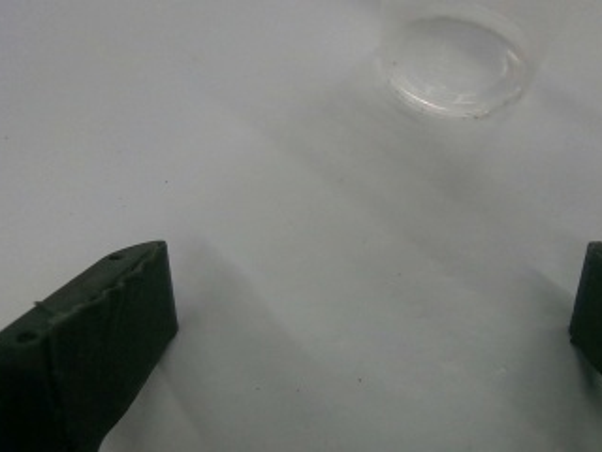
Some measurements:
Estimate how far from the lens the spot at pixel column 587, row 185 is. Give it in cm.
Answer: 10.8 centimeters.
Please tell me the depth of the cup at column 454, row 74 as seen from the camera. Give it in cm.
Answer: 12.8 centimeters.
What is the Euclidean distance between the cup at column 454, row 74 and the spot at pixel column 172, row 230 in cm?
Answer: 9.9 centimeters.
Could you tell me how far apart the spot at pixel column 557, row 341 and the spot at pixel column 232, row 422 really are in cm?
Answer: 7.6 centimeters.
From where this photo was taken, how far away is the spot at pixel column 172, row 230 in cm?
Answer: 10.9 centimeters.
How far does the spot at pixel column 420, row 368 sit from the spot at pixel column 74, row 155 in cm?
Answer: 11.0 centimeters.
